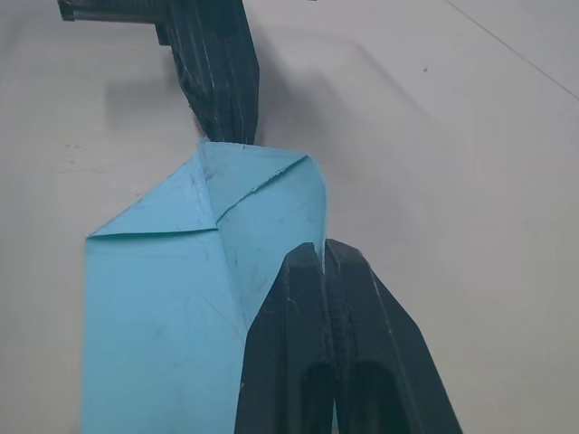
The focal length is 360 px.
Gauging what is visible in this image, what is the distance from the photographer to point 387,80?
226 mm

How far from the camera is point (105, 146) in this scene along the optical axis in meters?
0.151

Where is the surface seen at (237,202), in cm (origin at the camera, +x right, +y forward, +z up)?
(-2.0, 13.7, 0.5)

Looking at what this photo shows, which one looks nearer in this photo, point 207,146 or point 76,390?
point 76,390

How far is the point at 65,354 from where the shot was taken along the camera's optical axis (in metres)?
0.098

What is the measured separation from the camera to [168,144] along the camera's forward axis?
15.5 centimetres

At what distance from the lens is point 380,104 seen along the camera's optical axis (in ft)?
0.677

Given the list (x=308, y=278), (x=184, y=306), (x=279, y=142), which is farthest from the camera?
(x=279, y=142)

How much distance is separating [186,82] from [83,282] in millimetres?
87

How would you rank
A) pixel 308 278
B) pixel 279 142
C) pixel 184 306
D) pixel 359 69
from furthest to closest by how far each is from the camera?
pixel 359 69 → pixel 279 142 → pixel 184 306 → pixel 308 278

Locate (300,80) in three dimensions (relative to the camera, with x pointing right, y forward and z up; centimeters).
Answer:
(0.6, 20.7, 7.9)

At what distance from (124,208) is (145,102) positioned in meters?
0.067

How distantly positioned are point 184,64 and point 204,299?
0.308ft

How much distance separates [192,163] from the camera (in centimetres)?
14.8

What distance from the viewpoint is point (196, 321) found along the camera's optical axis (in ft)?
0.373

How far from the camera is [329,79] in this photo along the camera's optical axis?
0.703 ft

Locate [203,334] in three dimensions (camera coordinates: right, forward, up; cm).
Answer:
(-2.7, 11.1, -3.8)

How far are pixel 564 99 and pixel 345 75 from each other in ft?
0.555

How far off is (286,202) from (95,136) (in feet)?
0.298

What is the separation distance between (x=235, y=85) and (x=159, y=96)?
0.186 ft

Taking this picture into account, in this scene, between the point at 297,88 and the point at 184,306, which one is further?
the point at 297,88

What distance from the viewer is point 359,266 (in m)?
0.077
